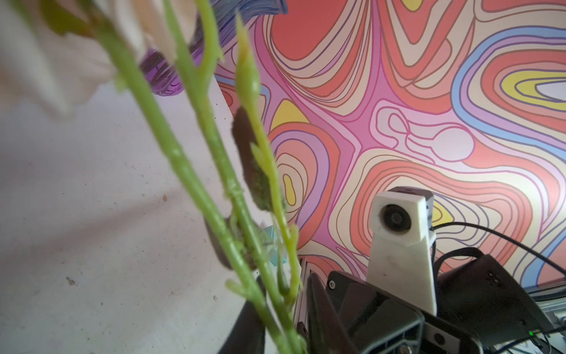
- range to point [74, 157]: 0.175 meters
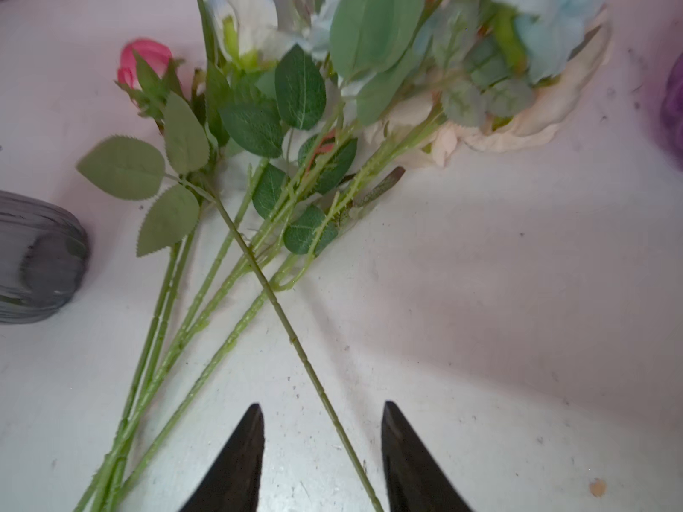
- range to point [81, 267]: 0.236 meters
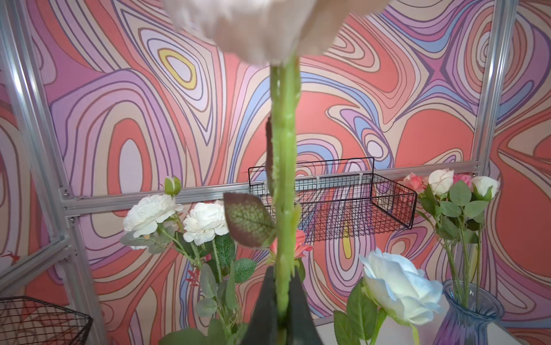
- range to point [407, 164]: 0.638 meters
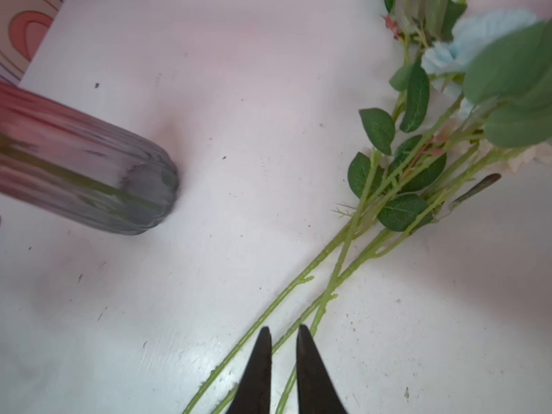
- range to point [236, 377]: 0.211 meters
